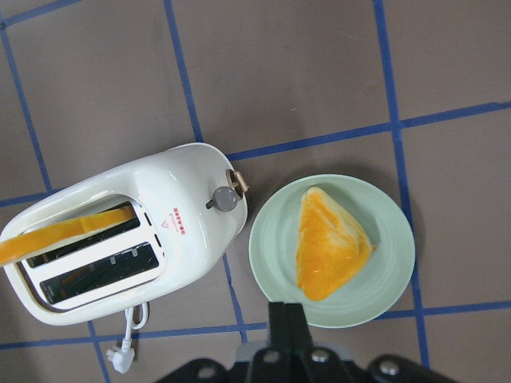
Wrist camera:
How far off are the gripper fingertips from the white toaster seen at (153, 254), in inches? 8.5 in
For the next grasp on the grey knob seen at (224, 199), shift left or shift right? Left
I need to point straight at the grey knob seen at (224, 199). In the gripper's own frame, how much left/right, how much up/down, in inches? 1.7 in left, then 1.3 in up
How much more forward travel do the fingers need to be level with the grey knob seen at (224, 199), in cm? 18.6 cm
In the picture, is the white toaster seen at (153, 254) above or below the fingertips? Above
